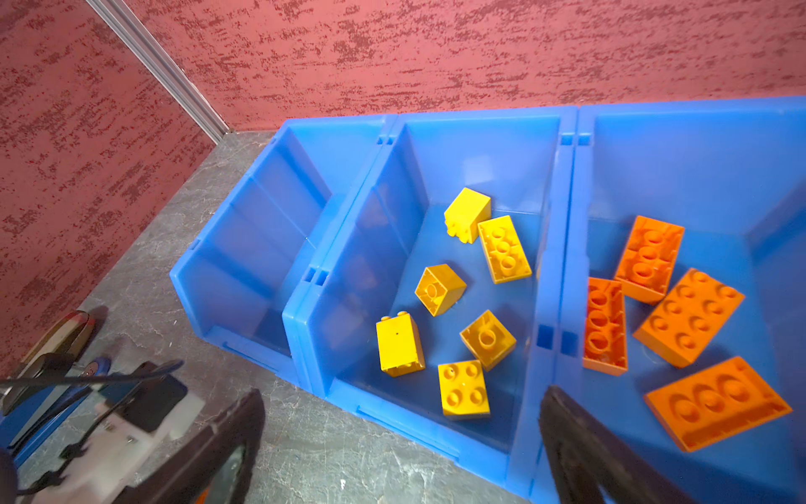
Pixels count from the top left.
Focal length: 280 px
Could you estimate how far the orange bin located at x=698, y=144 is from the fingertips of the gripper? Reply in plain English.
Straight-line range from the fingertips to the orange bin located at x=698, y=144: 255 mm.

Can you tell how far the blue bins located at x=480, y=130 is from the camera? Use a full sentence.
From the lens, the blue bins located at x=480, y=130 are about 245 mm away.

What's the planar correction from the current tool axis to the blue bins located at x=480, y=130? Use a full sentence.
Lining up the fingers on the blue bins located at x=480, y=130 means moving them 74 mm to the right and 60 mm up.

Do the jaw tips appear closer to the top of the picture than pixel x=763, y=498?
Yes.

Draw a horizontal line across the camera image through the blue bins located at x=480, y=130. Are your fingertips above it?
No.

